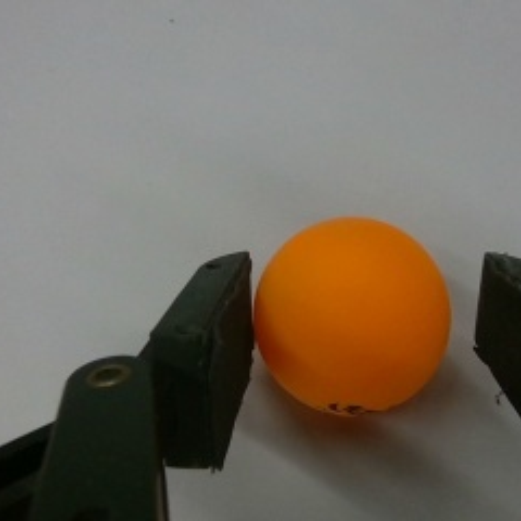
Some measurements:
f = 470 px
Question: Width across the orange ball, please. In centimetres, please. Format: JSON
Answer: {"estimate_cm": 3.2}

